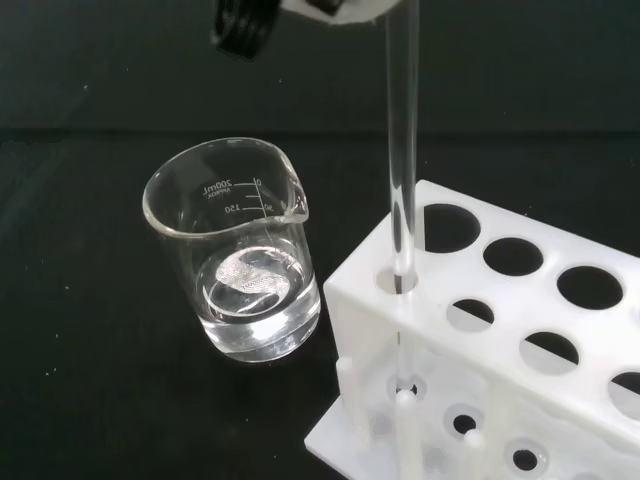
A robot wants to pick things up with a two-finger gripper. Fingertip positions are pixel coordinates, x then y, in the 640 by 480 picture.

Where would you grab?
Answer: [[363, 251], [446, 251]]

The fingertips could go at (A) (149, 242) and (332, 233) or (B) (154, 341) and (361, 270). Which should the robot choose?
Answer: A

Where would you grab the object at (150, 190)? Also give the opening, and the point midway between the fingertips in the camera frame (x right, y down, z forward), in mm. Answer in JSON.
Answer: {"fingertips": [[141, 262], [323, 200]], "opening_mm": 90, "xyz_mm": [-42, -5, 289]}

